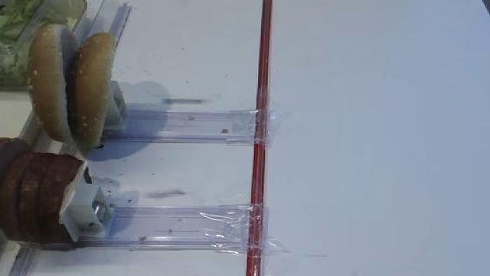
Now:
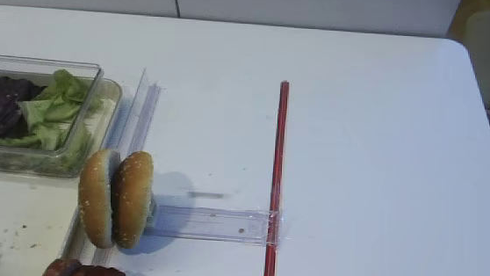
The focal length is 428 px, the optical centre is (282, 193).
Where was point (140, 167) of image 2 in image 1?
[100, 41]
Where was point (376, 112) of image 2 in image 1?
[369, 17]
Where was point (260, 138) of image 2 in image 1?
[242, 47]
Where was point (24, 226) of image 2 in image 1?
out of view
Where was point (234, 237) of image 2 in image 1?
[217, 138]
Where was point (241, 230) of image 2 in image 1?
[224, 131]
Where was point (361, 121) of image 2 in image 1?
[353, 27]
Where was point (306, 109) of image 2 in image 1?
[292, 19]
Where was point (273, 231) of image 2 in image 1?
[261, 129]
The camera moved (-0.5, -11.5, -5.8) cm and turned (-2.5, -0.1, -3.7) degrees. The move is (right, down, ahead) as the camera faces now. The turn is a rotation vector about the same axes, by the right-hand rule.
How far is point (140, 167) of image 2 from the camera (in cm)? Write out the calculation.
Same point in image 1: (100, 41)
Lens distortion: small
Corrected for the turn = (100, 41) rotated by (2.5, 0.1, 3.7) degrees = (109, 8)
Shift in y = 8 - 167 = -159 px
Pixels from centre = 8 - 193 = -185 px
Depth = (focal length * move down - pixels from centre * move ahead) / shift = (428 * (-11.5) - (-185) * (-5.8)) / (-159) = (-4922 - 1073) / (-159) = -5995 / (-159) = 37.7 cm
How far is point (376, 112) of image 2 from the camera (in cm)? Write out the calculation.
Same point in image 1: (369, 17)
Lens distortion: small
Corrected for the turn = (369, 17) rotated by (2.5, 0.1, 3.7) degrees = (383, 1)
Shift in y = 1 - 112 = -111 px
Pixels from centre = 1 - 193 = -192 px
Depth = (focal length * move down - pixels from centre * move ahead) / shift = (428 * (-11.5) - (-192) * (-5.8)) / (-111) = (-4922 - 1113.6) / (-111) = -6035.6 / (-111) = 54.4 cm
